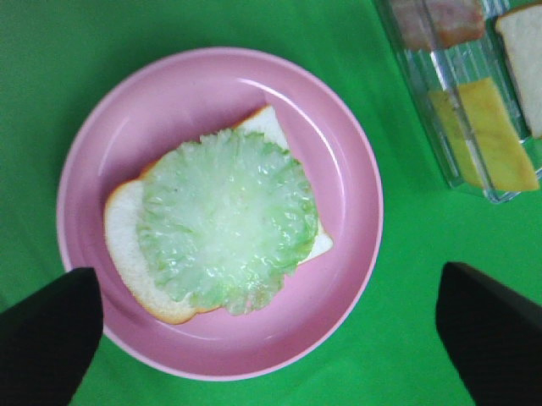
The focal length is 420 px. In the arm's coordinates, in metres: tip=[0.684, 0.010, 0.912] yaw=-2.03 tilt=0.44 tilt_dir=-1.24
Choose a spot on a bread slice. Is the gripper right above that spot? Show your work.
Bread slice: pixel (124, 202)
Where the gripper would land: (191, 221)
Error right in the picture ≈ -0.039 m
Error up in the picture ≈ 0.012 m
Picture right, in the arm's axes = (cos(yaw), sin(yaw)) = (cos(-2.03), sin(-2.03)) = (-0.443, -0.896)
Picture up, in the arm's axes = (-sin(yaw), cos(yaw)) = (0.896, -0.443)
Move = error right × picture right + error up × picture up = -0.039 × (-0.443, -0.896) + 0.012 × (0.896, -0.443) = (0.028, 0.030) m
Goal = tip + move = (0.684, 0.010) + (0.028, 0.030) = (0.712, 0.040) m
Length of the move = √(0.028² + 0.030²) = 0.041 m
Lined up (within 0.02 m)? 0.041 ≥ 0.02, so no
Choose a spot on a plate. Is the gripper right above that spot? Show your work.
Plate: pixel (192, 93)
Where the gripper would land: (191, 221)
Error right in the picture ≈ 0.003 m
Error up in the picture ≈ 0.081 m
Picture right, in the arm's axes = (cos(yaw), sin(yaw)) = (cos(-2.03), sin(-2.03)) = (-0.443, -0.896)
Picture up, in the arm's axes = (-sin(yaw), cos(yaw)) = (0.896, -0.443)
Move = error right × picture right + error up × picture up = 0.003 × (-0.443, -0.896) + 0.081 × (0.896, -0.443) = (0.071, -0.039) m
Goal = tip + move = (0.684, 0.010) + (0.071, -0.039) = (0.755, -0.029) m
Length of the move = √(0.071² + (-0.039)²) = 0.081 m
Lined up (within 0.02 m)? 0.081 ≥ 0.02, so no
